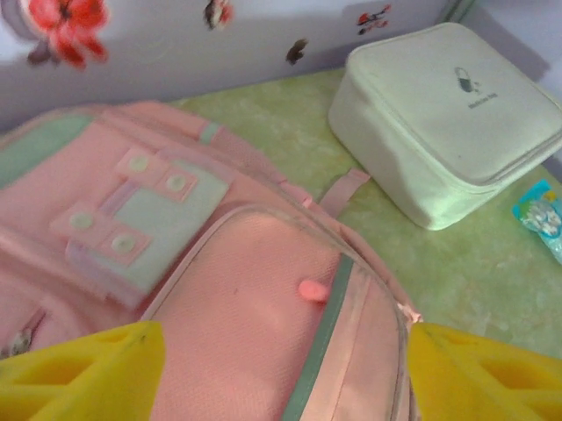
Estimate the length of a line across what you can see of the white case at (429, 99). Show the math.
True size ≈ 22.7 cm
Edges: (378, 41), (505, 187)
Apparent size = √((505 - 378)² + (187 - 41)²) = 194 px
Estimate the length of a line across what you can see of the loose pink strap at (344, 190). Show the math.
True size ≈ 2.6 cm
Edges: (334, 182), (350, 196)
Apparent size = √((350 - 334)² + (196 - 182)²) = 21 px
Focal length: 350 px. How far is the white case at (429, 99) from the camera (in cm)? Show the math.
Distance from the camera = focal length × true size / apparent size = 350 × 22.7 / 194 = 41.0 cm
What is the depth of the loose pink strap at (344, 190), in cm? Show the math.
Distance from the camera = focal length × true size / apparent size = 350 × 2.6 / 21 = 43.3 cm
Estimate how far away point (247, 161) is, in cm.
33.0
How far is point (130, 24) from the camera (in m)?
0.352
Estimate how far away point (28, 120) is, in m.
0.378
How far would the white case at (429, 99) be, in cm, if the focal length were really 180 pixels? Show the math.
Distance from the camera = focal length × true size / apparent size = 180 × 22.7 / 194 = 21.1 cm
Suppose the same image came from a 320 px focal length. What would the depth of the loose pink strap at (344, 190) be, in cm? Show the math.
Distance from the camera = focal length × true size / apparent size = 320 × 2.6 / 21 = 39.6 cm
